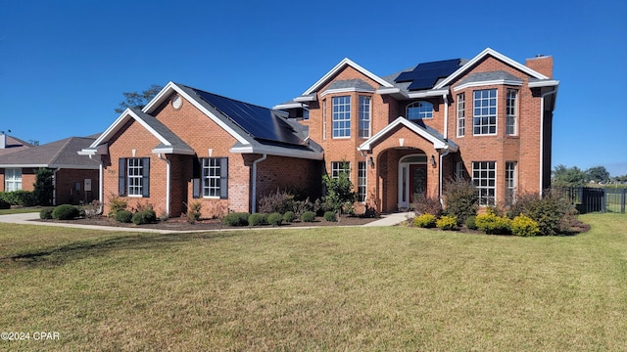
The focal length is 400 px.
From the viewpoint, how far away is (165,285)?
6973 millimetres

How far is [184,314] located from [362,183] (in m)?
15.3

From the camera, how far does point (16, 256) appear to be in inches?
371

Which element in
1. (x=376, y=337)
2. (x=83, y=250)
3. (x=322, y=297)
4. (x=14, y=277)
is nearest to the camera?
(x=376, y=337)

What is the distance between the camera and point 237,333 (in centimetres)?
494

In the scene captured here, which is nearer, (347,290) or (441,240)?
(347,290)

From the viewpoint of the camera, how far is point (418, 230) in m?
13.9

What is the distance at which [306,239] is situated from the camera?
11891mm

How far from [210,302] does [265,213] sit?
10444mm

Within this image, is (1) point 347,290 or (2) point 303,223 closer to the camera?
(1) point 347,290

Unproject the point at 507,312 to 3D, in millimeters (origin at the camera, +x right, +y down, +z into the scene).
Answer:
(2796, 1965, 5727)

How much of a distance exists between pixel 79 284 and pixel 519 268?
850cm

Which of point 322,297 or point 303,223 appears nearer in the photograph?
point 322,297

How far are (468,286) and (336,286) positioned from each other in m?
2.30

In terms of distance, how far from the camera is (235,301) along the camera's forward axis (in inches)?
241

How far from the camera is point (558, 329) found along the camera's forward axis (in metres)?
5.13

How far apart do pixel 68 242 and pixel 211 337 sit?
901 cm

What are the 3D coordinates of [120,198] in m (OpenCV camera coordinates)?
(-9.26, 1.10, 19.06)

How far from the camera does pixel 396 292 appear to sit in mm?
6555

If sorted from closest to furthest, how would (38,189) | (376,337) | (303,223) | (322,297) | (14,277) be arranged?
(376,337)
(322,297)
(14,277)
(303,223)
(38,189)

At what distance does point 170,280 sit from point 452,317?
15.9ft

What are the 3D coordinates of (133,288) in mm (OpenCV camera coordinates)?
(-3040, 1913, 6734)

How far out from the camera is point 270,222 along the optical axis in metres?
15.5
